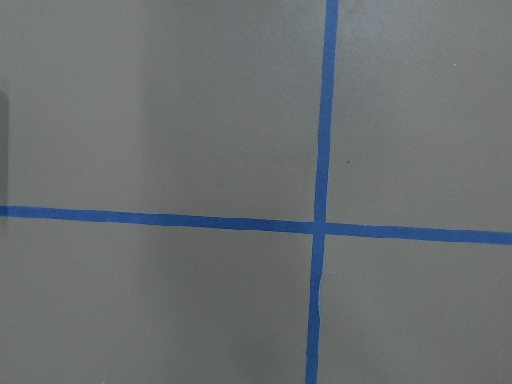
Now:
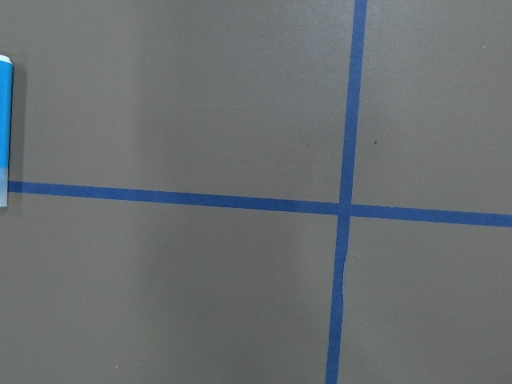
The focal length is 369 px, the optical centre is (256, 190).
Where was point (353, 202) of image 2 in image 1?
[327, 220]
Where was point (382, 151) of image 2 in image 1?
[355, 170]
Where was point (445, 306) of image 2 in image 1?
[418, 321]
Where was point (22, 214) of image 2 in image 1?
[9, 236]
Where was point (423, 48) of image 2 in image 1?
[393, 67]
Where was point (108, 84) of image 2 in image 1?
[87, 109]
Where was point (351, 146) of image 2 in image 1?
[324, 165]
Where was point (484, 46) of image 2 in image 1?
[454, 64]
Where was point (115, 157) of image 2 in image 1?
[96, 180]
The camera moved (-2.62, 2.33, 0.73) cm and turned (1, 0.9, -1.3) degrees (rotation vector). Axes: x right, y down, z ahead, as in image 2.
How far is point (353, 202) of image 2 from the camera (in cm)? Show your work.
Match in image 1: (327, 220)
Lens distortion: small
With the camera's turn undone = (327, 220) rotated by (-1, -0.9, 1.3) degrees = (320, 228)
Shift in x = 320 - 353 = -33 px
Pixels from centre = 320 - 256 = 64 px
Depth = (focal length * move right - pixels from centre * move ahead) / shift = (369 * (-2.62) - 64 * 0.73) / (-33) = (-966.78 - 46.72) / (-33) = -1013.5 / (-33) = 30.7 cm
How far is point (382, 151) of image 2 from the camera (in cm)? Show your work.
Match in image 1: (355, 170)
Lens distortion: small
With the camera's turn undone = (355, 170) rotated by (-1, -0.9, 1.3) degrees = (349, 179)
Shift in x = 349 - 382 = -33 px
Pixels from centre = 349 - 256 = 93 px
Depth = (focal length * move right - pixels from centre * move ahead) / shift = (369 * (-2.62) - 93 * 0.73) / (-33) = (-966.78 - 67.89) / (-33) = -1034.67 / (-33) = 31.4 cm
